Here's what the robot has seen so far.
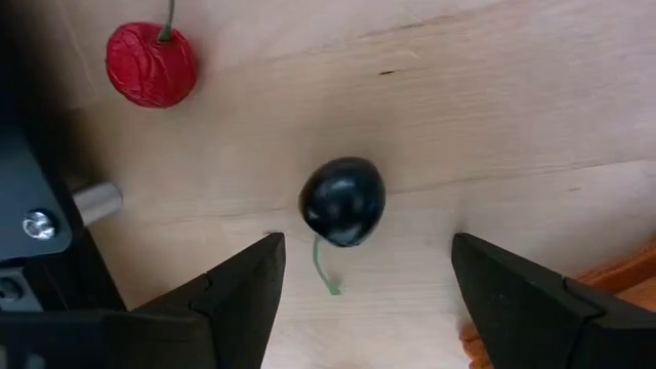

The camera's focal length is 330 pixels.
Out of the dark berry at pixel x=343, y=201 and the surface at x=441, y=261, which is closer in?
The dark berry at pixel x=343, y=201.
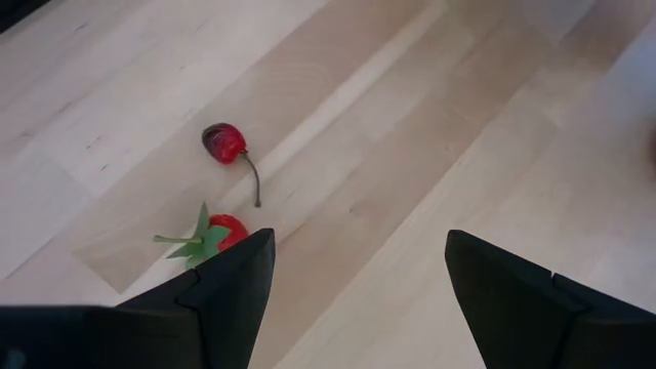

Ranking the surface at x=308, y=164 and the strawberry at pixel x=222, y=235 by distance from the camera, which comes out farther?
The surface at x=308, y=164.
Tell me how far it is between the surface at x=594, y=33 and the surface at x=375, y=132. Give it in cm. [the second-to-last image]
6 centimeters.
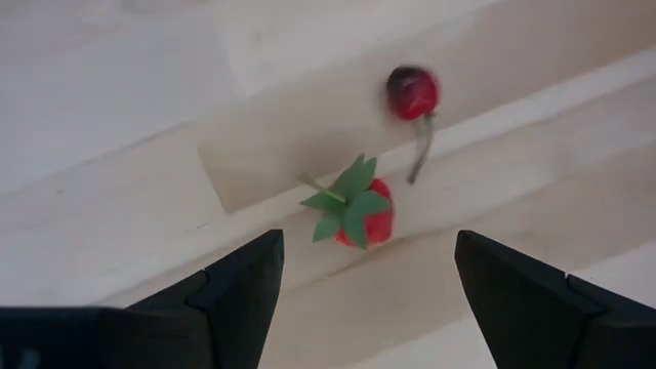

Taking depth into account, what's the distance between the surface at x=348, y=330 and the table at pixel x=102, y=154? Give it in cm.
14 centimeters.
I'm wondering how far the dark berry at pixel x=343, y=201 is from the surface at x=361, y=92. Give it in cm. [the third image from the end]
3 centimeters.
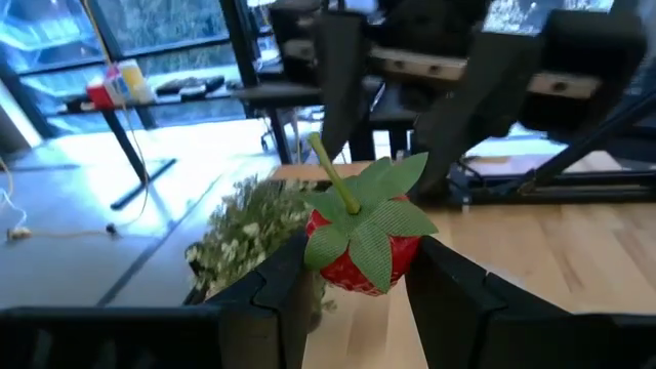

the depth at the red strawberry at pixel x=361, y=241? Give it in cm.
9 centimeters.
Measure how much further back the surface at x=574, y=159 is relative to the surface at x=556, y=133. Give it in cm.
34 centimeters.
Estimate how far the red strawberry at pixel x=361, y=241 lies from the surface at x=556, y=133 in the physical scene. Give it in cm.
16 centimeters.
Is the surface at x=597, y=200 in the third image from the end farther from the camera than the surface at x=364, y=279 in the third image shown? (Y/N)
Y.
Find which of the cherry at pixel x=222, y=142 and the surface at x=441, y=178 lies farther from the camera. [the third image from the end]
The surface at x=441, y=178.
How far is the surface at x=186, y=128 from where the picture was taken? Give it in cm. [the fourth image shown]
370 centimeters.
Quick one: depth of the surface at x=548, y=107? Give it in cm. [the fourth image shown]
18 centimeters.
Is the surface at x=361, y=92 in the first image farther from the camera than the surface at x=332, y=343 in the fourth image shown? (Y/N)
N.
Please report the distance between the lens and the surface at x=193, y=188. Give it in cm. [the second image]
20 centimeters.
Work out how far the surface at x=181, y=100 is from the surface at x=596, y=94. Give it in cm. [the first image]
12 centimeters.
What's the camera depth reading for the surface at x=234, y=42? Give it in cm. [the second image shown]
21 centimeters.
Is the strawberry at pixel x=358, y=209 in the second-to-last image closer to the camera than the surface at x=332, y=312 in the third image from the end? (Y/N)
Y.
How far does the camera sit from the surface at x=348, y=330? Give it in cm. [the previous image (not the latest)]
17 centimeters.
